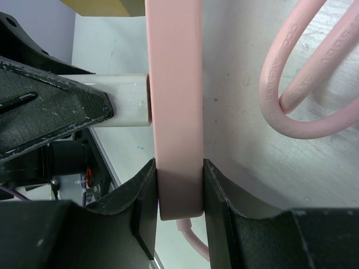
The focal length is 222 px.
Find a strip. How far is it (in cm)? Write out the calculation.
Position in the image: (174, 95)
Opposite edges: (152, 110), (202, 109)
Apparent size = √((202 - 152)² + (110 - 109)²) = 50 px
Actual size ≈ 2.6 cm
Distance from the camera = focal length · actual size / apparent size = 222 · 2.6 / 50 = 11.5 cm
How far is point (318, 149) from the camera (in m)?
0.111
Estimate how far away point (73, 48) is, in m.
0.527
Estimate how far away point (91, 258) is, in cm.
4.9
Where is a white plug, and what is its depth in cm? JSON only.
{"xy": [126, 101], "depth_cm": 11.7}
